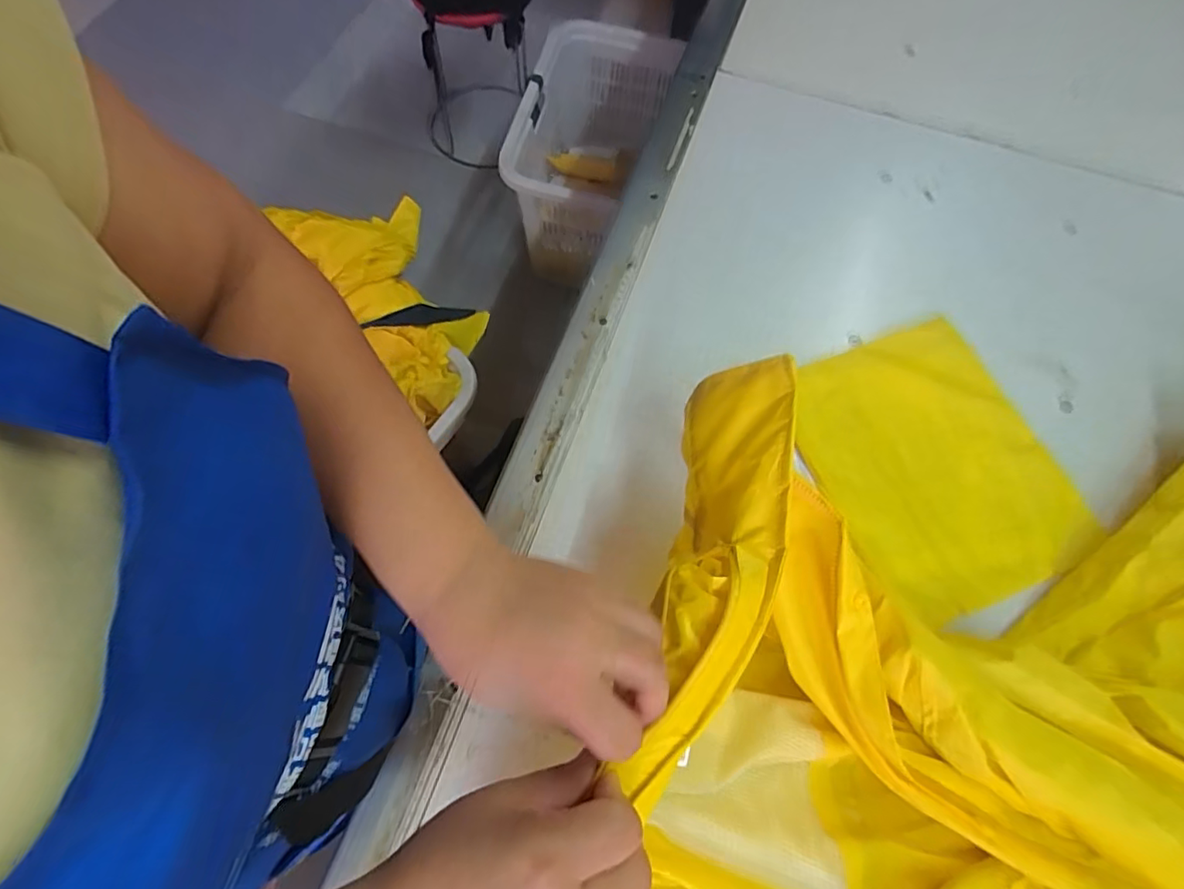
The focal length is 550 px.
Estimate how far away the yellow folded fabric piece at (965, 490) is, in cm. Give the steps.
Endpoints: (856, 346), (1010, 596)
True size ≈ 28.5 cm
Size in pixels = √((1010 − 856)² + (596 − 346)²) = 294 px
Depth = focal length × true size / size in pixels = 550 × 28.5 / 294 = 53.3 cm
